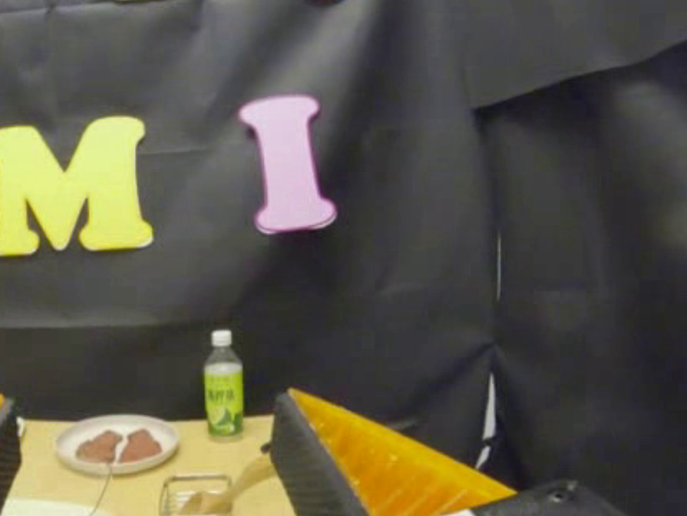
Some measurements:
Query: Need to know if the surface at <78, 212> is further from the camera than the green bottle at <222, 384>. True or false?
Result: True
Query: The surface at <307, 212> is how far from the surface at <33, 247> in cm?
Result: 56.8 cm
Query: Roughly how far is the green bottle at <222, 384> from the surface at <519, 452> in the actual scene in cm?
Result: 74.3 cm
